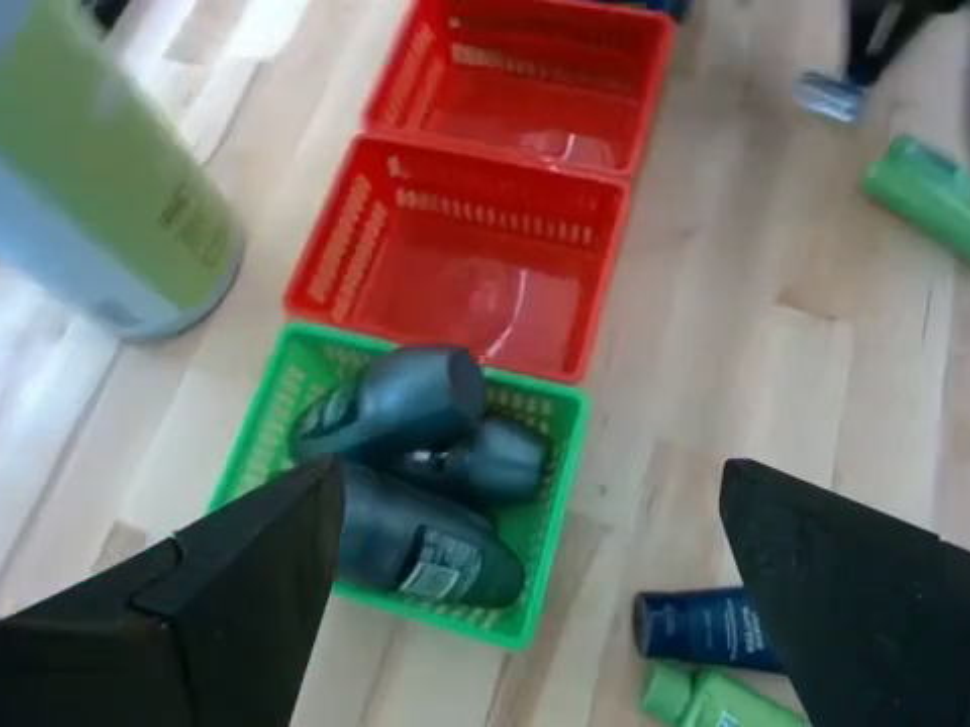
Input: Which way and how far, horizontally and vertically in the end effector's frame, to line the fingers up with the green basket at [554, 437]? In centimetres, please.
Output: Right 3 centimetres / down 8 centimetres
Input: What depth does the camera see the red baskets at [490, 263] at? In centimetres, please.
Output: About 38 centimetres
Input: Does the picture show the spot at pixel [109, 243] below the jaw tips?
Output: No
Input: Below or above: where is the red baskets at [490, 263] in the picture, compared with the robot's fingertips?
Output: Above
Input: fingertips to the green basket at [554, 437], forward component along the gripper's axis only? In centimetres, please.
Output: About 19 centimetres
